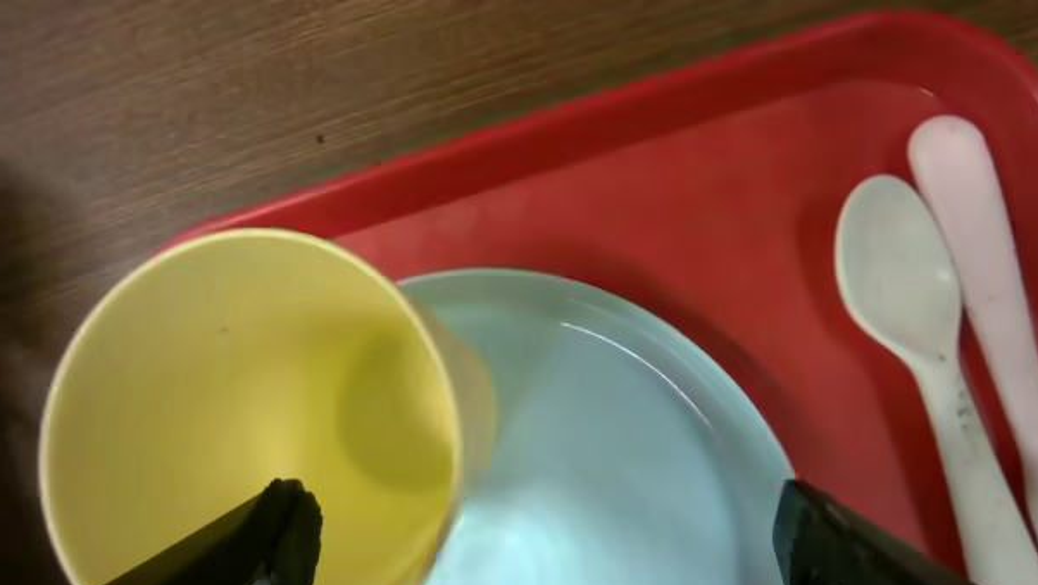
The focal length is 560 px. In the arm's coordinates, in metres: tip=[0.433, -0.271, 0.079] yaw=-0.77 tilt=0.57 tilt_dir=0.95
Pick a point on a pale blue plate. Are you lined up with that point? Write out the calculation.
Pale blue plate: pixel (599, 466)
Spot straight below the gripper: (567, 447)
Error right in the image: about 0.010 m
Error up in the image: about -0.006 m
Image right, in the arm's axes = (cos(yaw), sin(yaw)) = (cos(-0.77), sin(-0.77)) = (0.718, -0.696)
Image up, in the arm's axes = (-sin(yaw), cos(yaw)) = (0.696, 0.718)
Move = error right * image right + error up * image up = 0.010 * (0.718, -0.696) + (-0.006) * (0.696, 0.718) = (0.003, -0.011) m
Goal = tip + move = (0.433, -0.271) + (0.003, -0.011) = (0.436, -0.282) m
Length of the move = sqrt(0.003^2 + (-0.011)^2) = 0.011 m
Lined up (within 0.02 m)? 0.011 < 0.02, so yes
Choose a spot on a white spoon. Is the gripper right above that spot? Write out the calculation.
White spoon: pixel (909, 328)
Spot straight below the gripper: (567, 447)
Error right in the image: about 0.098 m
Error up in the image: about 0.037 m
Image right, in the arm's axes = (cos(yaw), sin(yaw)) = (cos(-0.77), sin(-0.77)) = (0.718, -0.696)
Image up, in the arm's axes = (-sin(yaw), cos(yaw)) = (0.696, 0.718)
Move = error right * image right + error up * image up = 0.098 * (0.718, -0.696) + 0.037 * (0.696, 0.718) = (0.096, -0.042) m
Goal = tip + move = (0.433, -0.271) + (0.096, -0.042) = (0.529, -0.313) m
Length of the move = sqrt(0.096^2 + (-0.042)^2) = 0.105 m
Lined up (within 0.02 m)? 0.105 >= 0.02, so no
